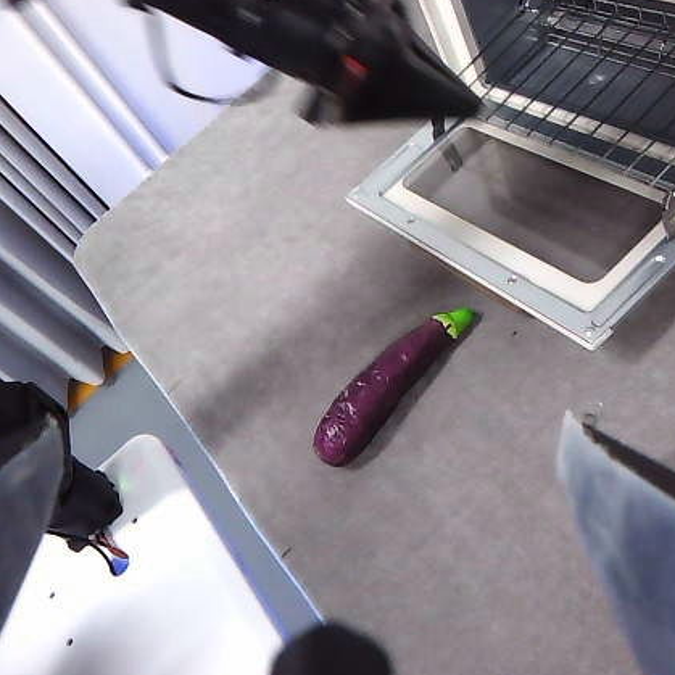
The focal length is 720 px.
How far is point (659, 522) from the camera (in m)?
0.10
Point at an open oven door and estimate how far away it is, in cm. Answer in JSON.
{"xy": [534, 227], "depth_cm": 63.0}
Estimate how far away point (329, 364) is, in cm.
64.1
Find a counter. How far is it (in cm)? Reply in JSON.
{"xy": [274, 300], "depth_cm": 71.6}
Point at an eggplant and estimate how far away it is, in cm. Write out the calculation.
Position in the image: (385, 384)
Endpoints: (319, 458), (449, 311)
Size in pixels = sqrt((449 - 319)^2 + (458 - 311)^2) = 196 px
Physical size: about 15.9 cm
Depth = focal length * physical size / size in pixels = 720 * 15.9 / 196 = 58.4 cm
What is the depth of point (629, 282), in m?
0.51
